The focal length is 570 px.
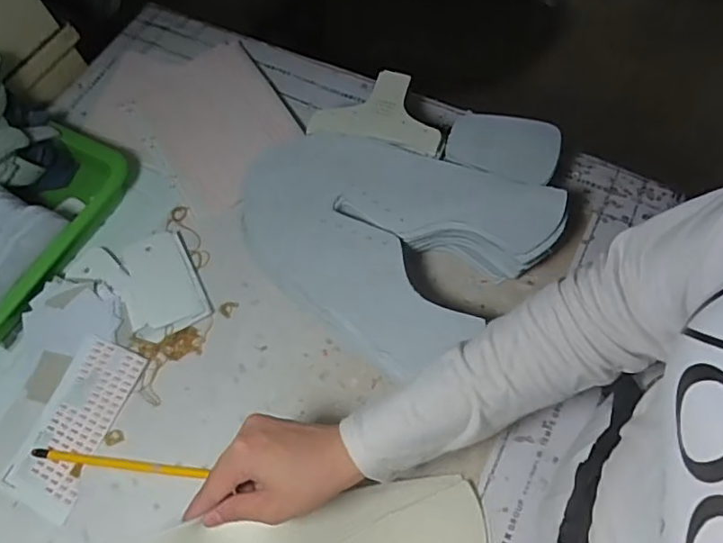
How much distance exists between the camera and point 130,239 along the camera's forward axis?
62.6cm

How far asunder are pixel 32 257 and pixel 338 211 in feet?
0.964

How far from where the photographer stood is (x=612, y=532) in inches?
12.32

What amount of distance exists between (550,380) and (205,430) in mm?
312

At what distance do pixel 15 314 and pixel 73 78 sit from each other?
1.090ft

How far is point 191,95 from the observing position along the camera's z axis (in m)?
0.712

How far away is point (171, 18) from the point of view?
778 millimetres

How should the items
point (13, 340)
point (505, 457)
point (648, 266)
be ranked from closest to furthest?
1. point (648, 266)
2. point (505, 457)
3. point (13, 340)

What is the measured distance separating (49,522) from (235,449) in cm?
23.9

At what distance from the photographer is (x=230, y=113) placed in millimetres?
688

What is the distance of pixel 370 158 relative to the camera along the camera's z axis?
1.839 feet

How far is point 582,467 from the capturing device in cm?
38.8

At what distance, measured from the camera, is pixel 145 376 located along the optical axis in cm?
56.0

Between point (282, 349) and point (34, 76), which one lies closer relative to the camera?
point (282, 349)

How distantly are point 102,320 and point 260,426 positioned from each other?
256mm

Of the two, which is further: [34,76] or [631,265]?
[34,76]

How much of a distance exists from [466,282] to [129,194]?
387 millimetres

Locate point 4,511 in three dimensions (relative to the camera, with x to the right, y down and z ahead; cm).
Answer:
(-30.4, 20.4, 52.5)

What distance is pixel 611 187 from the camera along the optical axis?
0.581m

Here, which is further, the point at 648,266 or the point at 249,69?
the point at 249,69

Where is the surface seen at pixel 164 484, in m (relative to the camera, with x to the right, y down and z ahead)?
(-0.169, 0.183, 0.518)

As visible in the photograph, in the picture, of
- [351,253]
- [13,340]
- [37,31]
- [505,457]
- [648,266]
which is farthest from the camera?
[37,31]

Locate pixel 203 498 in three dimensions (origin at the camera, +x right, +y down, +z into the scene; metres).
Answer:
(-0.107, 0.154, 0.408)
